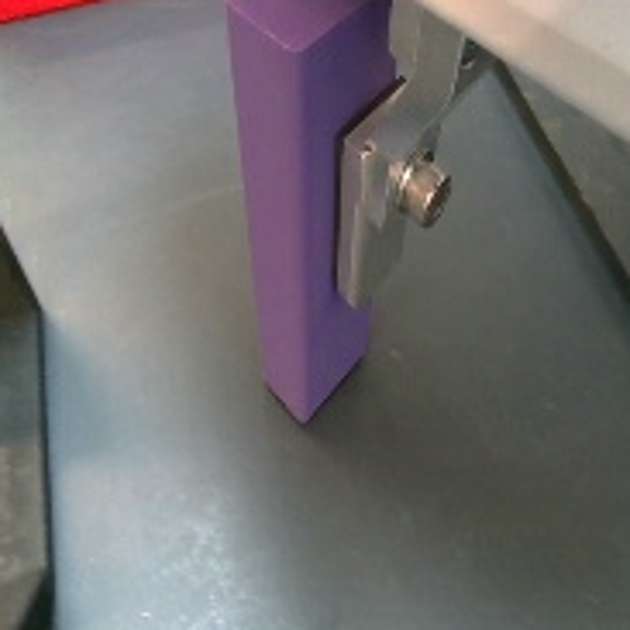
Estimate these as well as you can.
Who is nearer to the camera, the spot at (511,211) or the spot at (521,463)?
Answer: The spot at (521,463).
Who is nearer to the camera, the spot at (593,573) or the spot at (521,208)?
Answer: The spot at (593,573).
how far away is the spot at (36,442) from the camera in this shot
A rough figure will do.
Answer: ~16 cm.
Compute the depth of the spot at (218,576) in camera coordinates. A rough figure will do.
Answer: ~15 cm.
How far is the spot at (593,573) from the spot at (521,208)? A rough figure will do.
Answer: ~11 cm.
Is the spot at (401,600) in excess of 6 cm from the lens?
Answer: Yes.
